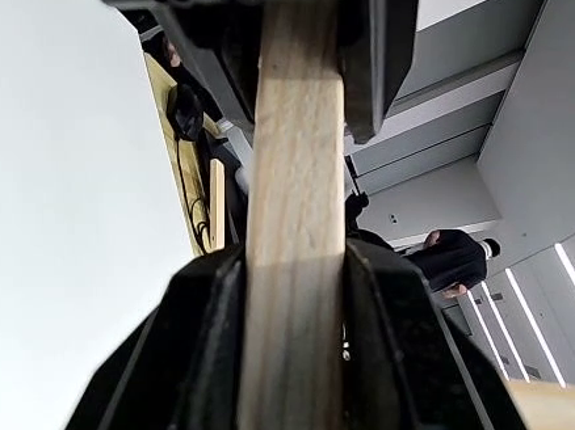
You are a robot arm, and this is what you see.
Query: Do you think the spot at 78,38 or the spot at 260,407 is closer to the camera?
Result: the spot at 260,407
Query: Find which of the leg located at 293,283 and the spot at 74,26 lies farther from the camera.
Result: the spot at 74,26
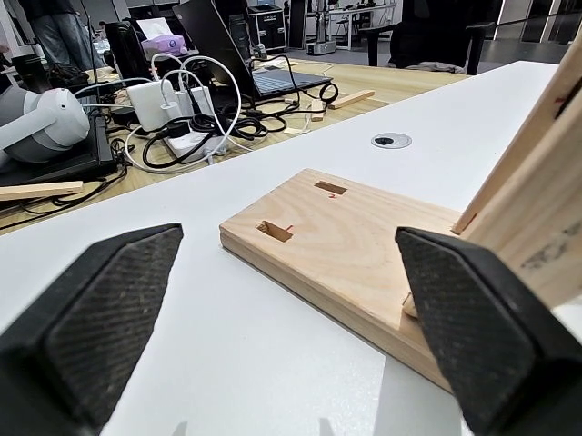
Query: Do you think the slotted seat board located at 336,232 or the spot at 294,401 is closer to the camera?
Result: the spot at 294,401
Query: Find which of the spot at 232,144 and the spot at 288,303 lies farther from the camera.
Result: the spot at 232,144
